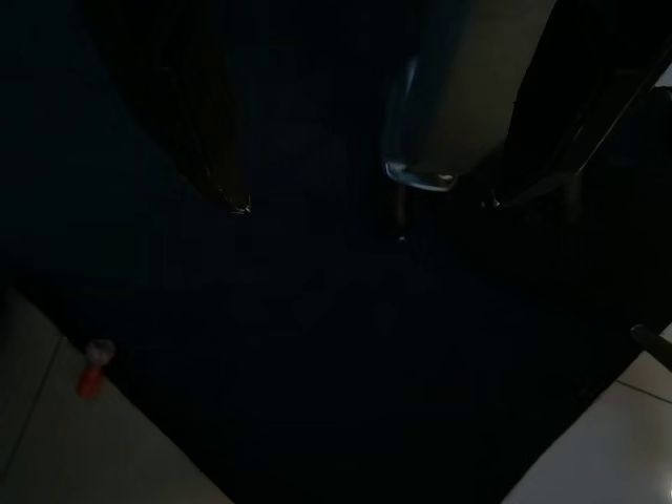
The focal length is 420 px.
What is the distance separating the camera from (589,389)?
26.09 inches

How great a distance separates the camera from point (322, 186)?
649mm

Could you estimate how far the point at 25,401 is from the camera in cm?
64.1

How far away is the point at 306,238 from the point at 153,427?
0.378 m

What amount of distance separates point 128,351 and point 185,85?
2.188 feet

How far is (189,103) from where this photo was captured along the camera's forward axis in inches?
2.80

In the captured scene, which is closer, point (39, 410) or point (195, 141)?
point (195, 141)

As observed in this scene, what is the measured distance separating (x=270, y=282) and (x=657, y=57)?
607 mm

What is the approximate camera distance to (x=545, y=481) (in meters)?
0.667

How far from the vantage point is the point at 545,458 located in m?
0.665

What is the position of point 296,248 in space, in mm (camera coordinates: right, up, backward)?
(-57, 10, -648)

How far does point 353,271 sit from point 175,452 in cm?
39.5

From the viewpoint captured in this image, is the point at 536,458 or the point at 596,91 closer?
the point at 596,91

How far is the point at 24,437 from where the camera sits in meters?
0.641

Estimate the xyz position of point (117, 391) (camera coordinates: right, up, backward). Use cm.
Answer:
(-33.6, -21.3, -63.7)

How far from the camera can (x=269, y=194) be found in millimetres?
648

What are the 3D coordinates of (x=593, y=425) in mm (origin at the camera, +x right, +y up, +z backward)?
(429, -282, -664)

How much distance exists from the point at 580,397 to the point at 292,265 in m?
0.516

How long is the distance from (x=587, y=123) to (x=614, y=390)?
76.4 centimetres

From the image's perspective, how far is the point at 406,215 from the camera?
65.0cm
